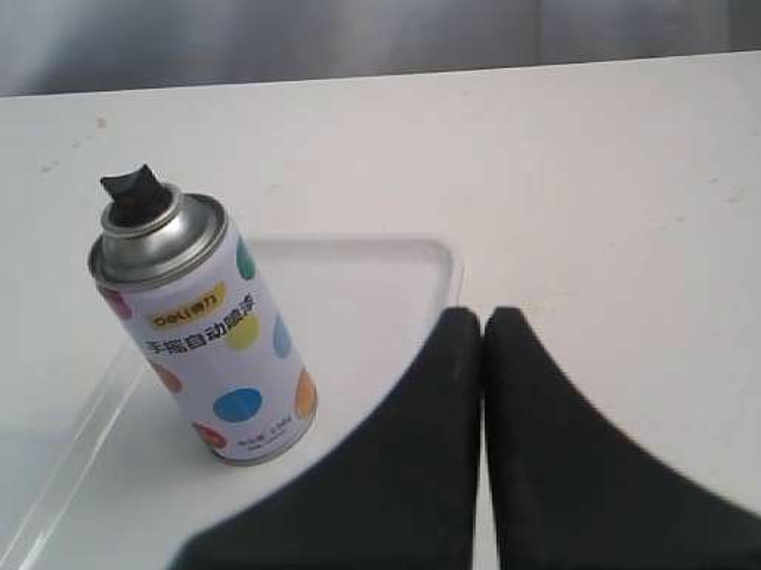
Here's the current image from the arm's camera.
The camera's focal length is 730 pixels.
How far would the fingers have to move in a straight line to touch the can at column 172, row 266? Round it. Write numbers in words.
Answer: Twenty-one centimetres.
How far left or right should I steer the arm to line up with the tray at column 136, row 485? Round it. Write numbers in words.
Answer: Left seventeen centimetres.
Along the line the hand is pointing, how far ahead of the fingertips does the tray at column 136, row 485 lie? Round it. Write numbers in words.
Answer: Twenty centimetres.
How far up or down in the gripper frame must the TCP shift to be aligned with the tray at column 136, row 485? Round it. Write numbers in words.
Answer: Down nineteen centimetres.
